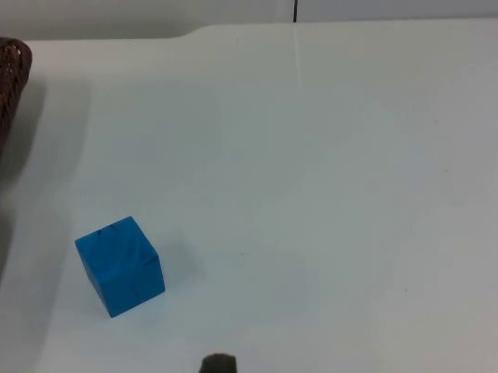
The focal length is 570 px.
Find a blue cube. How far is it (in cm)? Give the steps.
Pixel: (121, 260)
Edges: (104, 228), (141, 303)
Size in the image = sqrt((141 - 104)^2 + (303 - 228)^2) = 84 px
True size: about 6.7 cm
Distance from the camera = focal length * true size / size in the image = 570 * 6.7 / 84 = 45.5 cm
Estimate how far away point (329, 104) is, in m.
0.62
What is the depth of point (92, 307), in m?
0.46
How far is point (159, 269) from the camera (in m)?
0.44
